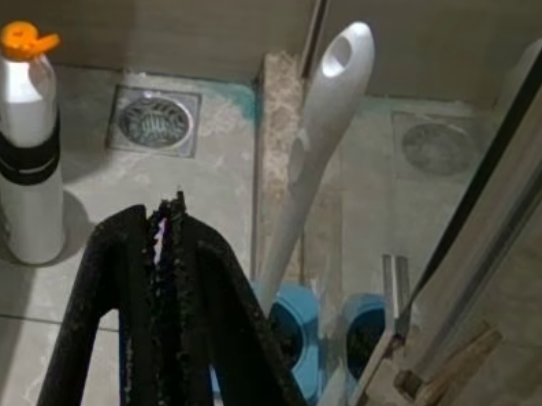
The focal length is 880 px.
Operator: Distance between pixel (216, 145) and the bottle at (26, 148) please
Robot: 29.4 cm
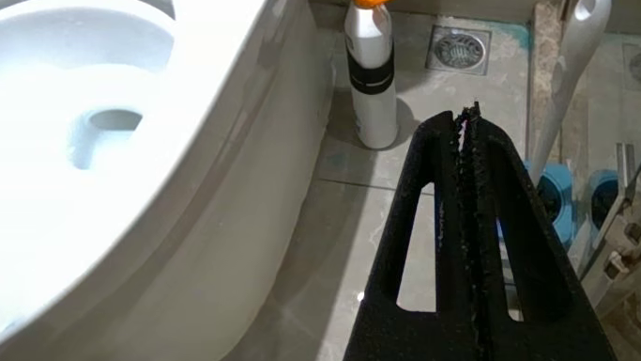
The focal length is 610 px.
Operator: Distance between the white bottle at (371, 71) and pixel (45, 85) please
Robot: 35.2 cm
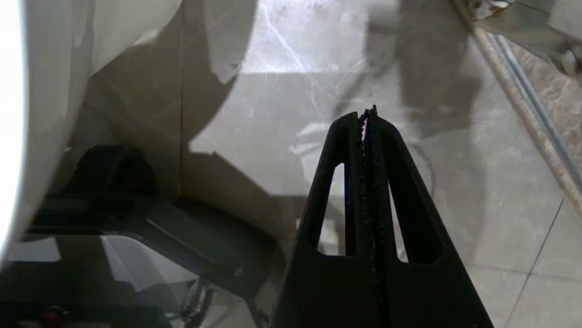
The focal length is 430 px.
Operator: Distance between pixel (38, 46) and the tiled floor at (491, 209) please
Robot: 62.6 cm
